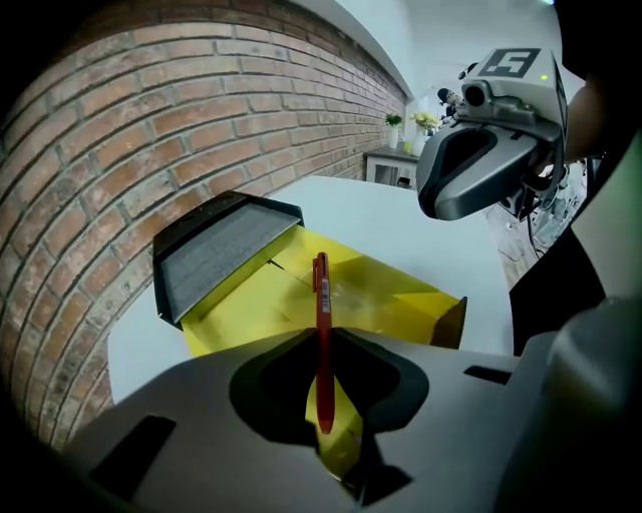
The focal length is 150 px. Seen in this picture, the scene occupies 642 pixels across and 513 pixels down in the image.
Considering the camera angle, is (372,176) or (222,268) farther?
(372,176)

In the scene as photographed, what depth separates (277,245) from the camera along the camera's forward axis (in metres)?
0.221

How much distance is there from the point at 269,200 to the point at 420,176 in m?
0.210

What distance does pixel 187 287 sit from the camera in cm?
14.0

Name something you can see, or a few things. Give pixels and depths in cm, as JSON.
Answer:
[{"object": "pen", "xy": [322, 321], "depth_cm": 11.5}, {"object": "yellow box", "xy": [385, 300], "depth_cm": 16.5}]

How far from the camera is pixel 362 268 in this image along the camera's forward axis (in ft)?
0.569

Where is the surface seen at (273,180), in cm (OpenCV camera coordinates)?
(-15.1, -23.7, 43.7)

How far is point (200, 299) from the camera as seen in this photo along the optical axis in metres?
0.128

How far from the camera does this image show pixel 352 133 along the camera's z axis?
697mm

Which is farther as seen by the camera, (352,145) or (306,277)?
(352,145)

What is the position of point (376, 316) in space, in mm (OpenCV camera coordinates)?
(62, 67, 157)

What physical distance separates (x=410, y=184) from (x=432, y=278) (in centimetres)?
291.4

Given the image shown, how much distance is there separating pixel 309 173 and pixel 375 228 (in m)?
0.422

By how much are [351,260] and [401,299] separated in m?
0.074

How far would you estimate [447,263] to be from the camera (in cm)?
19.6

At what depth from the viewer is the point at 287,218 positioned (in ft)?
0.686

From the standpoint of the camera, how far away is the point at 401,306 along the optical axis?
15.6 centimetres

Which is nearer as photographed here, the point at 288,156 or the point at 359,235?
the point at 359,235
